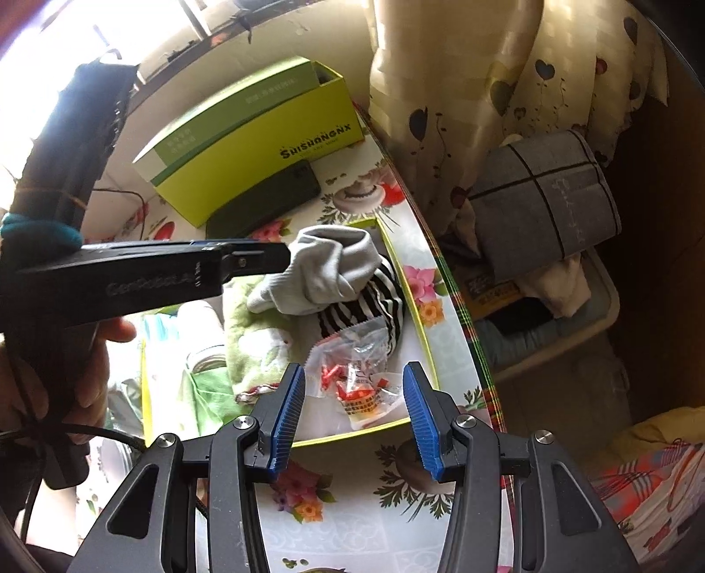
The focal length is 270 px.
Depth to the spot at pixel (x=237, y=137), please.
Looks like 25.5 cm.
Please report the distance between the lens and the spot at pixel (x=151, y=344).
21.9 cm.
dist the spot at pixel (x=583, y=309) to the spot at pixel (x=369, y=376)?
Just about 51.6 cm.
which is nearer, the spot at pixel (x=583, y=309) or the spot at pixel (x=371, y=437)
Going with the spot at pixel (x=371, y=437).
